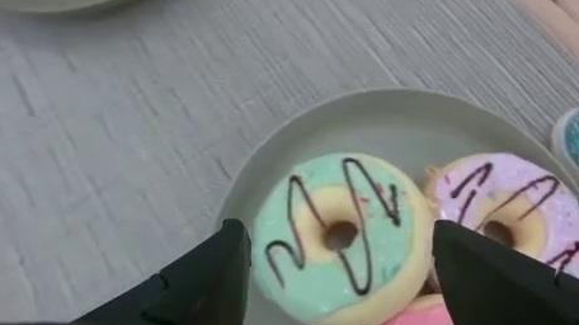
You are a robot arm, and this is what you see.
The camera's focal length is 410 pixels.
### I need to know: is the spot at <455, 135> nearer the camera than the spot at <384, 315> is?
No.

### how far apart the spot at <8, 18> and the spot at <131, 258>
Approximately 18.0 cm.

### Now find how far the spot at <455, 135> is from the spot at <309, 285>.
Approximately 12.3 cm.

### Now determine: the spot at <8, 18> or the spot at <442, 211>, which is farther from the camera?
The spot at <8, 18>.

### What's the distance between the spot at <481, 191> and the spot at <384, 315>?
Approximately 7.6 cm.

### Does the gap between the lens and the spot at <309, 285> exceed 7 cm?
Yes.

